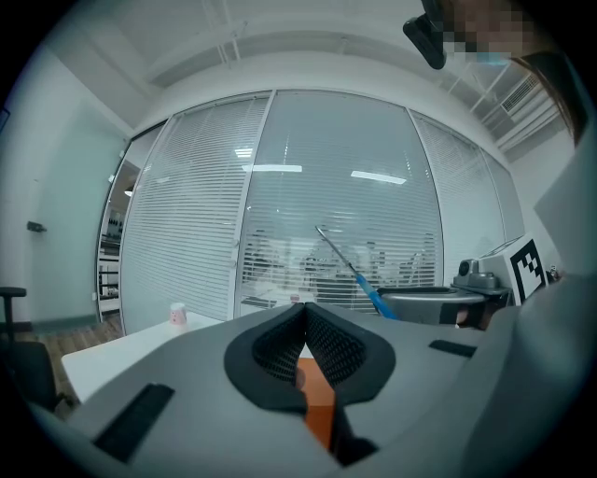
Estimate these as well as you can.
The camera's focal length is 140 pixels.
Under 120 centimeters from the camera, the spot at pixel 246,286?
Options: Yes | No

Yes

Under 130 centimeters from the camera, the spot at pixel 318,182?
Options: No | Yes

Yes

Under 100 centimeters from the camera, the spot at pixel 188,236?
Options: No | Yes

Yes

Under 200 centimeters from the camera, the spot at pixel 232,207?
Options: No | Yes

Yes

